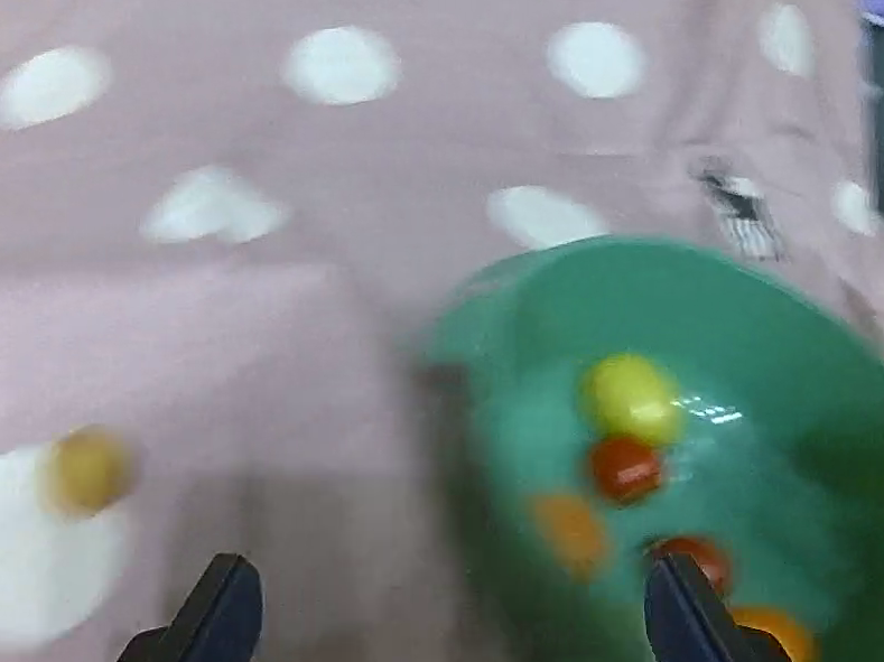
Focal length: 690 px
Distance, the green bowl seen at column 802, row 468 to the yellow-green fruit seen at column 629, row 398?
Around 10.0 cm, point to point.
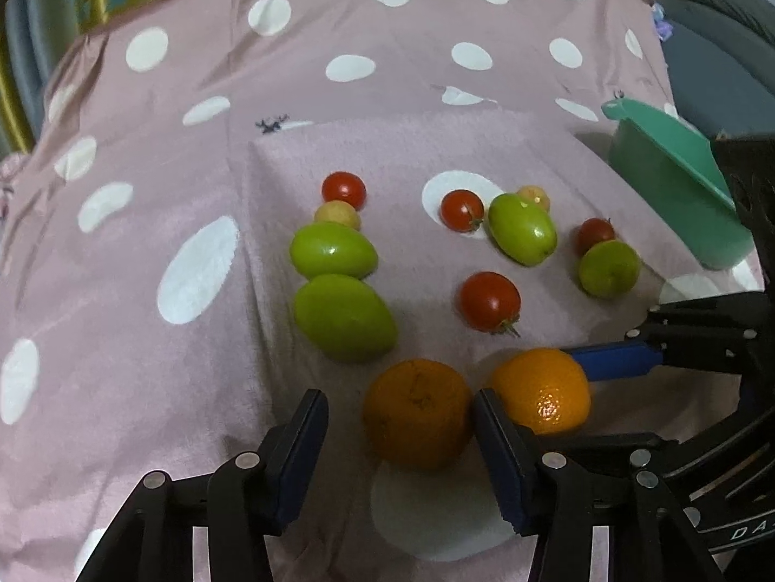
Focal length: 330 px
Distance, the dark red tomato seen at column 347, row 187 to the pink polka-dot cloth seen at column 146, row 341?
Around 15.5 cm, point to point.
